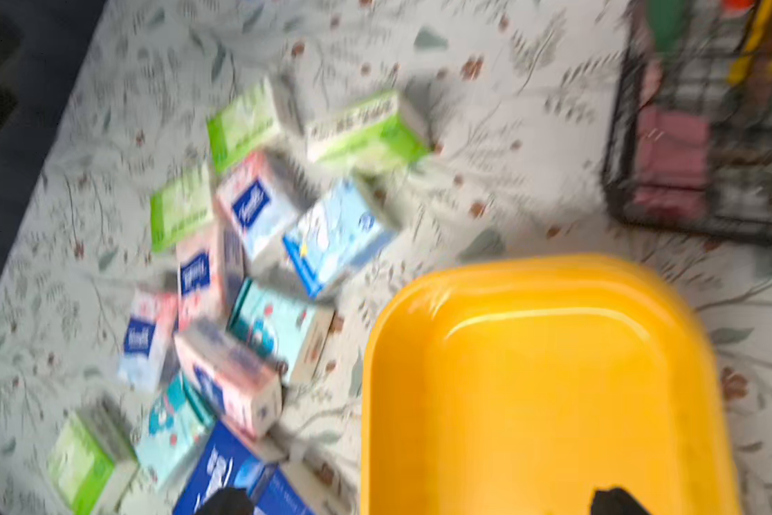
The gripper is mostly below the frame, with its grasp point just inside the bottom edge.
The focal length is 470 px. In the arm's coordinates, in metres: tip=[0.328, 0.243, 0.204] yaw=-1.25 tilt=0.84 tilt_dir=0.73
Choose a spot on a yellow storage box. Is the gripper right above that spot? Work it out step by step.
Yellow storage box: pixel (542, 400)
Spot straight below the gripper: (565, 438)
Error right in the picture ≈ -0.011 m
Error up in the picture ≈ 0.020 m
Picture right, in the arm's axes = (cos(yaw), sin(yaw)) = (cos(-1.25), sin(-1.25)) = (0.315, -0.949)
Picture up, in the arm's axes = (-sin(yaw), cos(yaw)) = (0.949, 0.315)
Move = error right · picture right + error up · picture up = -0.011 · (0.315, -0.949) + 0.020 · (0.949, 0.315) = (0.016, 0.017) m
Goal = tip + move = (0.328, 0.243) + (0.016, 0.017) = (0.344, 0.260) m
Distance to move = √(0.016² + 0.017²) = 0.023 m
Lined up (within 0.02 m)? 0.023 ≥ 0.02, so no
